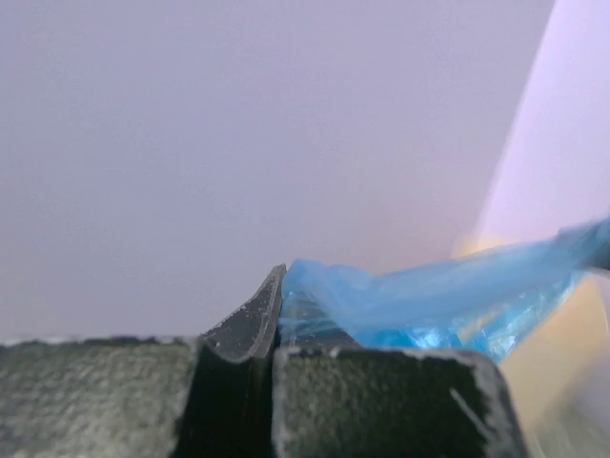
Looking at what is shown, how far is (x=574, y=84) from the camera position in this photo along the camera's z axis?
22.42 inches

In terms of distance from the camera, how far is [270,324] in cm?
8.8

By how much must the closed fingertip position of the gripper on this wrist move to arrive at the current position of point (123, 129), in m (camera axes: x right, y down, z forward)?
(-0.171, -0.118, 0.214)

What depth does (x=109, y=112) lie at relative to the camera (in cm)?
35.1

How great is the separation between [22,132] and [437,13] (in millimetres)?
487

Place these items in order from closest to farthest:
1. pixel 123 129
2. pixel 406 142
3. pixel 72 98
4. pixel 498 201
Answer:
pixel 72 98 → pixel 123 129 → pixel 406 142 → pixel 498 201

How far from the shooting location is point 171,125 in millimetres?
383

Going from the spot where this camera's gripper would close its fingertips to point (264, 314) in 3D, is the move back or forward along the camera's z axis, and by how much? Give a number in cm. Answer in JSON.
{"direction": "back", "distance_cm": 5.4}

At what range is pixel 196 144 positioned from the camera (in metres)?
0.406

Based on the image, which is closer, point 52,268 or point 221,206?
point 52,268

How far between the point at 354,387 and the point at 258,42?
419mm

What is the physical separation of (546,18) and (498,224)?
35.7 centimetres

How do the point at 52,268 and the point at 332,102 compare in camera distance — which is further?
the point at 332,102

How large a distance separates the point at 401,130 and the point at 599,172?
1.056 feet

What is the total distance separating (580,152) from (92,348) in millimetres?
731

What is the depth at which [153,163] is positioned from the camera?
0.392 m

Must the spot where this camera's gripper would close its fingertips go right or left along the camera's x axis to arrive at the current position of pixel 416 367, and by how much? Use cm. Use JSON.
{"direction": "right", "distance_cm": 1.6}

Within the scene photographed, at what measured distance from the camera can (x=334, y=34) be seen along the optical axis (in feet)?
1.393

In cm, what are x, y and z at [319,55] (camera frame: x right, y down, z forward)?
(1.8, -20.2, 42.8)

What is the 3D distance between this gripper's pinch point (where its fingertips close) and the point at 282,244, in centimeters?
38.3

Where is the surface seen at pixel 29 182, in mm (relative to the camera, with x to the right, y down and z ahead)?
(-255, -45, 343)

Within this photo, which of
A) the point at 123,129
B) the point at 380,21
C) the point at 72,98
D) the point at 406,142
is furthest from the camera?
the point at 406,142

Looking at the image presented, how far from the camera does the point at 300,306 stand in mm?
101

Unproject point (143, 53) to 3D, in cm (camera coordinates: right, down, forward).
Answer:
(-14.9, -16.5, 34.5)

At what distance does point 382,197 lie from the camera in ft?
1.923

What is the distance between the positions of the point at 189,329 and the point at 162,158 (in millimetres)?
245

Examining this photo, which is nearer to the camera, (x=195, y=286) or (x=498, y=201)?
(x=195, y=286)
